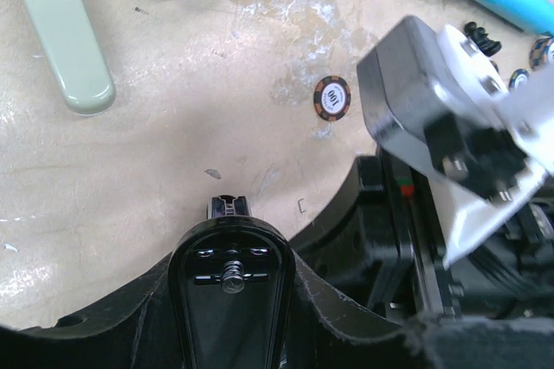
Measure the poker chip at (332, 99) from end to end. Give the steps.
Real span ≈ 3.9 cm
Edge pixels: (332, 76), (332, 121)
Span in pixels = 121 − 76 = 45 px
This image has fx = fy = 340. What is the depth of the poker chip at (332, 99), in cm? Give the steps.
Depth = focal length × real span ÷ span in pixels = 340 × 3.9 ÷ 45 = 29.5 cm
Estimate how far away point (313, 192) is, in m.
0.324
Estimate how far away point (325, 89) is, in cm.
30.3
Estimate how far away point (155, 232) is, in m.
0.265
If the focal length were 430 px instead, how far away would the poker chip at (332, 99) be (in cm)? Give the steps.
Depth = focal length × real span ÷ span in pixels = 430 × 3.9 ÷ 45 = 37.3 cm
